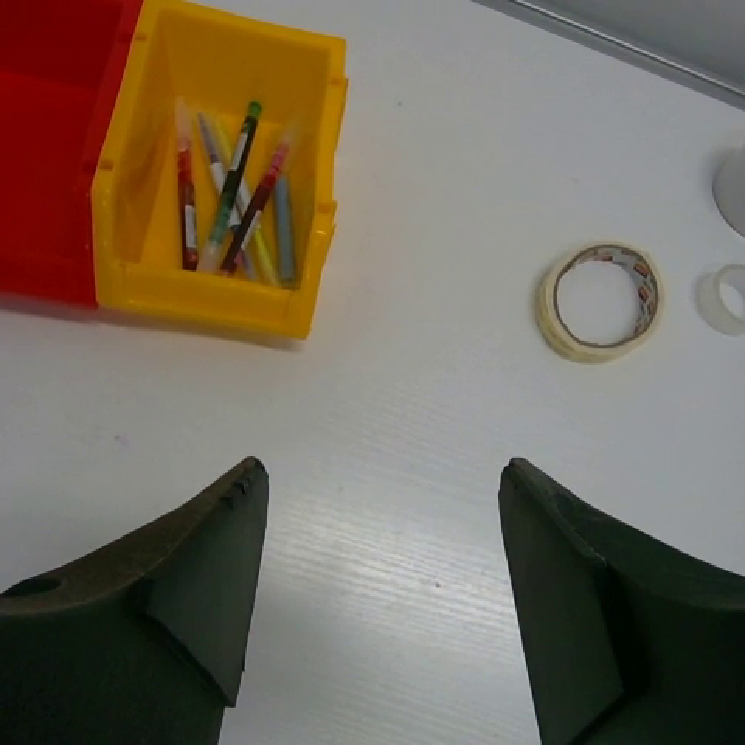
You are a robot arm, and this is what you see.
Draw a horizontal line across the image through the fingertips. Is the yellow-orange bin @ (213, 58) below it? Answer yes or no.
no

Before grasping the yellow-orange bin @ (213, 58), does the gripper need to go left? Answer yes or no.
yes

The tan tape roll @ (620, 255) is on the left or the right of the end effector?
right

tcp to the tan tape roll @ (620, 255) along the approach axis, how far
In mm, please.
280mm

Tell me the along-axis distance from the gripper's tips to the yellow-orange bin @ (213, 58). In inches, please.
12.5in

